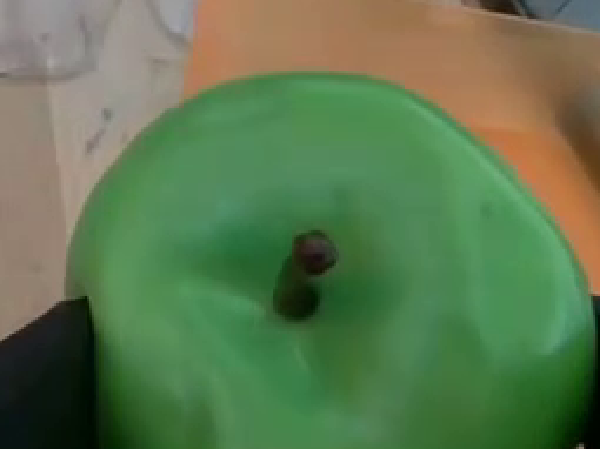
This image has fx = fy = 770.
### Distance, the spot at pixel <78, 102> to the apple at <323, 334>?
~25.1 cm.

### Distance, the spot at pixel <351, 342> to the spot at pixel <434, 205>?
~1.9 cm.

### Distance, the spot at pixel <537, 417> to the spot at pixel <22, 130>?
~25.1 cm.

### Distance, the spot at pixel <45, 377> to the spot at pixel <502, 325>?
~5.0 cm.

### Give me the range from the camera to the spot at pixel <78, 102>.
~31.2 cm.

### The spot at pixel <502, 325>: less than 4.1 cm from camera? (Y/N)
N.

